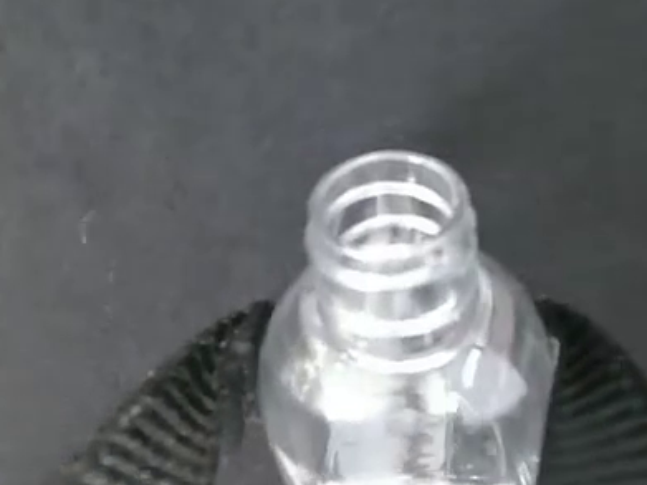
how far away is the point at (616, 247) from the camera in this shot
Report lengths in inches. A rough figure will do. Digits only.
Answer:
5
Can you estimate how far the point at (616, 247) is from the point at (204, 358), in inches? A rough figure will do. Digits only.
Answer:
3
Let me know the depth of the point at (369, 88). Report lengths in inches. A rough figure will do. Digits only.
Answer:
5
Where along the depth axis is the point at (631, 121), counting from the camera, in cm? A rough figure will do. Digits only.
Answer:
12
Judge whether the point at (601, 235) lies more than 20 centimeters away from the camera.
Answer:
Nope.
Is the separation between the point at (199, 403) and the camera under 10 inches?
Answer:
Yep.
